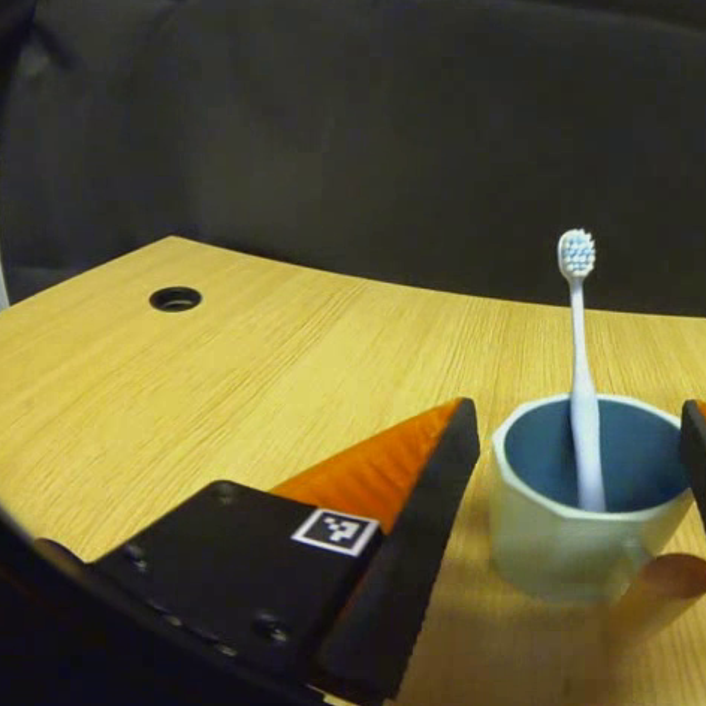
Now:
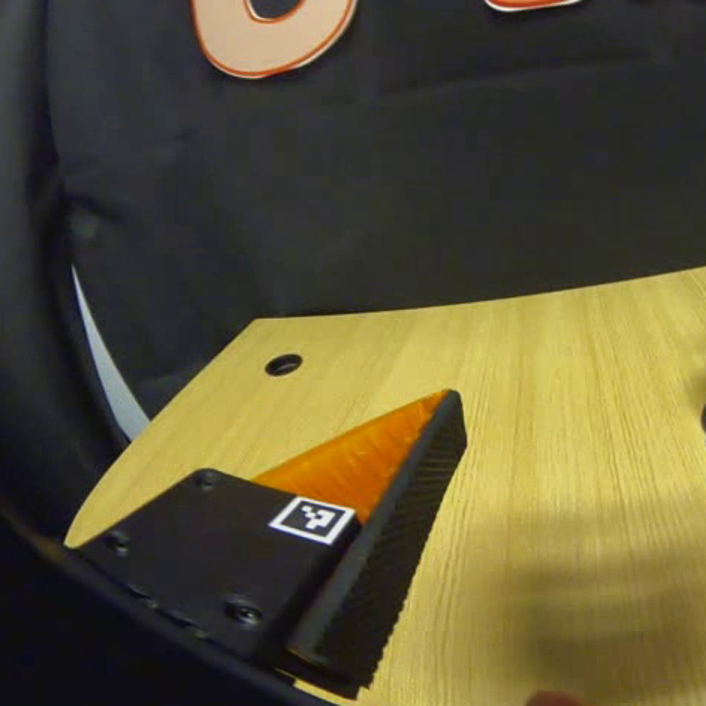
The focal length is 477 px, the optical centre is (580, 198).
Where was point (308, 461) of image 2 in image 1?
on the gripper
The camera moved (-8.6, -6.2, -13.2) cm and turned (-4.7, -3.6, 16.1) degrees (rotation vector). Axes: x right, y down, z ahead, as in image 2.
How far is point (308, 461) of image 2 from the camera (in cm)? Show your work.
Same point in image 1: it moves with the camera, so can't triangulate
Depth by eye ≈ 8.4 cm
